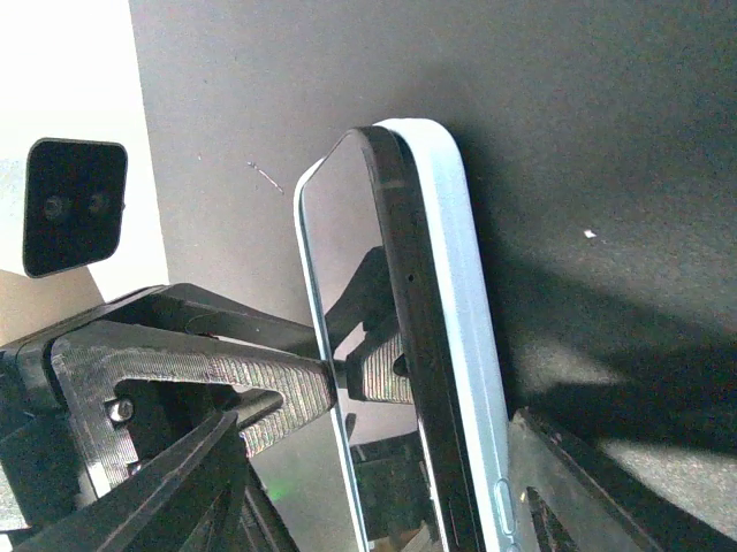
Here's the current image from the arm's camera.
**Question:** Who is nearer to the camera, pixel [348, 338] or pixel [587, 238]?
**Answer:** Pixel [587, 238].

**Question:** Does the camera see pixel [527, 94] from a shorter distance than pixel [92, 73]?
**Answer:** Yep.

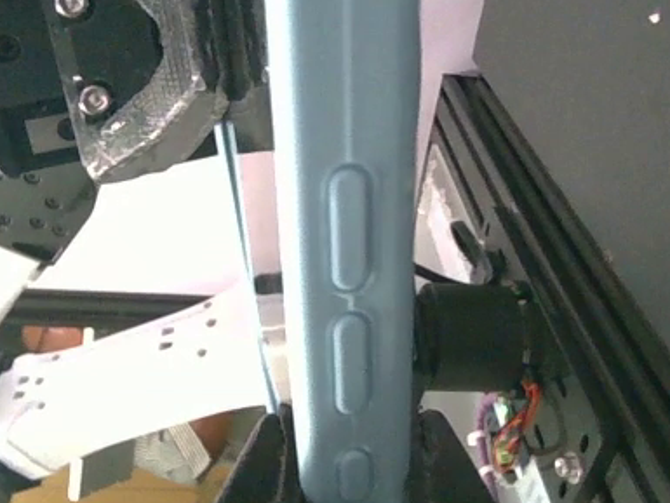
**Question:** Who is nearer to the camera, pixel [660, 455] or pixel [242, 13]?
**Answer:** Pixel [242, 13].

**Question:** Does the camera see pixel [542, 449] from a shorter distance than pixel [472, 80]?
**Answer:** Yep.

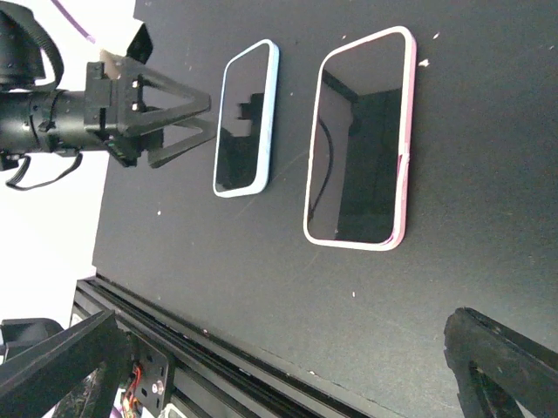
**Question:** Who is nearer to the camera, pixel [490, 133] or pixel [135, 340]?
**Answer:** Pixel [490, 133].

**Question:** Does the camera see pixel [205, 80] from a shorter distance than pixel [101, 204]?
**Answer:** Yep.

